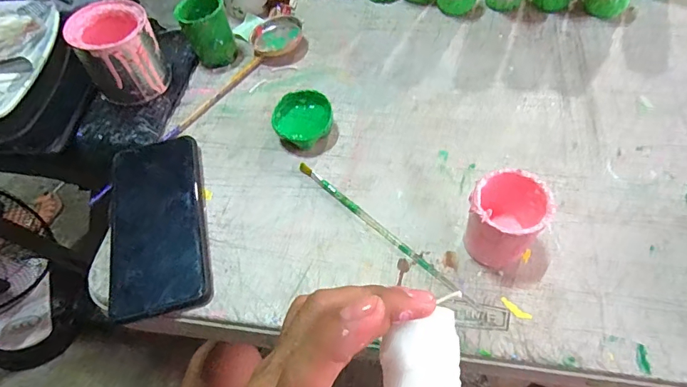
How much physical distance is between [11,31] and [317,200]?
0.378 metres

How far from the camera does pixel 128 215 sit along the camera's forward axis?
14.51 inches

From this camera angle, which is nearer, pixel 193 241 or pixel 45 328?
pixel 193 241

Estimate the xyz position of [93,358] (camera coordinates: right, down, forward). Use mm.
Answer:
(-611, 402, 1066)

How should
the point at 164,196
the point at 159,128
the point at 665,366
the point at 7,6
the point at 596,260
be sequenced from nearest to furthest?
1. the point at 665,366
2. the point at 596,260
3. the point at 164,196
4. the point at 159,128
5. the point at 7,6

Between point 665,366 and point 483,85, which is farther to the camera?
point 483,85

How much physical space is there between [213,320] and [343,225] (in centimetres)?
12.4

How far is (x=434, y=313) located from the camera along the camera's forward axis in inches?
8.58

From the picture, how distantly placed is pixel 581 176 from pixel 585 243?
0.211 feet

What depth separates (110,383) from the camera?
3.359 feet

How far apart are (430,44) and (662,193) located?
260 mm

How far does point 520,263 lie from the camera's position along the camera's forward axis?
1.090 feet

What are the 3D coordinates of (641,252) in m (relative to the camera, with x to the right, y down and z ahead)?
(0.224, 0.044, 0.329)

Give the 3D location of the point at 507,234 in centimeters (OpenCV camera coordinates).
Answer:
(10.5, 2.6, 28.2)

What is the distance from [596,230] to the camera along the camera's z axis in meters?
0.342

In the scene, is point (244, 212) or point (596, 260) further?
point (244, 212)

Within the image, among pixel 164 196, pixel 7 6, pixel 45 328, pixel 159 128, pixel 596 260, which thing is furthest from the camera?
pixel 45 328

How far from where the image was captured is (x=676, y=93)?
41.1 cm

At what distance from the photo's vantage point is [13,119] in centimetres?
42.6

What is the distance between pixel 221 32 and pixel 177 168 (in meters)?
0.162

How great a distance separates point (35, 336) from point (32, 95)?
89.3 cm

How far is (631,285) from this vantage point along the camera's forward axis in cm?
31.8

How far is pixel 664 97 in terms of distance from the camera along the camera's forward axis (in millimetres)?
410
